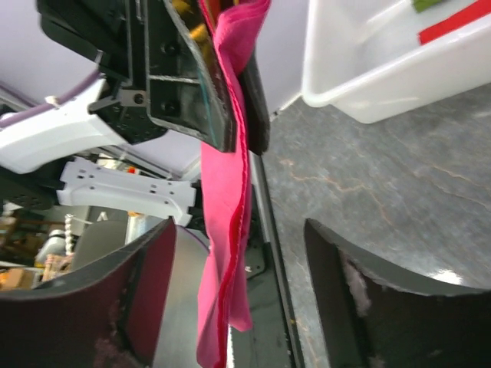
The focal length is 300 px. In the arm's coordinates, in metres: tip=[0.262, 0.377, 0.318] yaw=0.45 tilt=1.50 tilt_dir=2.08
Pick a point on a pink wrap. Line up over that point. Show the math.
Pink wrap: at (225, 172)
Going straight down, the gripper lands at: (428, 316)
Gap right in the image ~ 0.024 m (measured in the arm's xy plane; from this camera angle, the point appears left of the landing spot)
Gap up in the image ~ 0.003 m
Image right, in the arm's axes = (cos(yaw), sin(yaw)) = (cos(0.45), sin(0.45)) = (0.900, 0.435)
Image up, in the arm's axes = (-sin(yaw), cos(yaw)) = (-0.435, 0.900)
Move = gap right * image right + gap up * image up = 0.024 * (0.900, 0.435) + 0.003 * (-0.435, 0.900) = (0.020, 0.013) m
Goal = tip + move = (0.262, 0.377) + (0.020, 0.013) = (0.282, 0.390) m
Distance to move = sqrt(0.020**2 + 0.013**2) = 0.024 m
Lined up before the move (within 0.02 m)? 0.024 >= 0.02, so no
